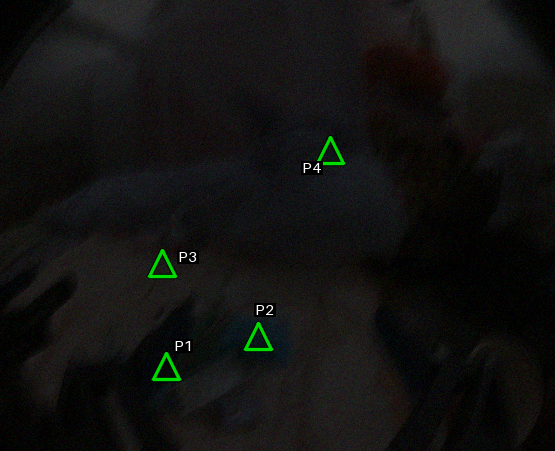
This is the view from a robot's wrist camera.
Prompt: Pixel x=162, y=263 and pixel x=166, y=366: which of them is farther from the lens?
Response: Pixel x=162, y=263

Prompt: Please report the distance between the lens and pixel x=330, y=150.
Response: 20 inches

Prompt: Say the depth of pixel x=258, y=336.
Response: 11 inches

